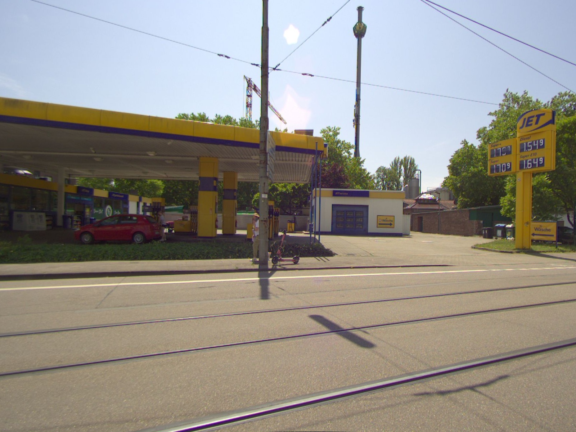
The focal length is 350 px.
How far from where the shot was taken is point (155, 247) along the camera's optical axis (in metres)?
13.6

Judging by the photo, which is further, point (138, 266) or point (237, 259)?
point (237, 259)

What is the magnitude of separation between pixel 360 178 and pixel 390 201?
25.2 metres

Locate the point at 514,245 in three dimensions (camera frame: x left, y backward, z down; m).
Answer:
(-13.70, -20.53, 1.72)

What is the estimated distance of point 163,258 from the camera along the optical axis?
12.6m

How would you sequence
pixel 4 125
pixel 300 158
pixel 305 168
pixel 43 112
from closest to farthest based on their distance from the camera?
pixel 43 112 < pixel 4 125 < pixel 300 158 < pixel 305 168

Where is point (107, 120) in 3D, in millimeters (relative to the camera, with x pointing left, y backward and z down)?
(7359, -15113, -3770)

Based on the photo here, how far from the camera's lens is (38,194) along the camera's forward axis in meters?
34.6

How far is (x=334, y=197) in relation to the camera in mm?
36093

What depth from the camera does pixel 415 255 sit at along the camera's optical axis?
1603 centimetres

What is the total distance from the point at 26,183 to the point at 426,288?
1105 inches

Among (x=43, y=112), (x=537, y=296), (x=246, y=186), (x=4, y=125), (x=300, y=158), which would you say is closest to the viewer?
(x=537, y=296)

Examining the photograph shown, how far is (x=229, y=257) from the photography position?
13.0m

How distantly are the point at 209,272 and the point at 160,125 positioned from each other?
26.6ft

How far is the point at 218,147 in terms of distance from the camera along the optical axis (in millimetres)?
18681

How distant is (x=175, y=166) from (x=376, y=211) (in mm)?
19790

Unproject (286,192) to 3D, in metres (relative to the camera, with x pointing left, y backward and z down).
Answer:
(0.15, -46.10, -2.94)

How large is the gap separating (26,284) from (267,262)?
6.35 m

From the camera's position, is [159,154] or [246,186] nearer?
[159,154]

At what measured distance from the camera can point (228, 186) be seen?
90.4ft

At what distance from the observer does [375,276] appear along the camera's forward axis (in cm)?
942

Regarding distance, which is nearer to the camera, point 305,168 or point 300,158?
point 300,158

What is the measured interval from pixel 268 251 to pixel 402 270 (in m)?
5.02
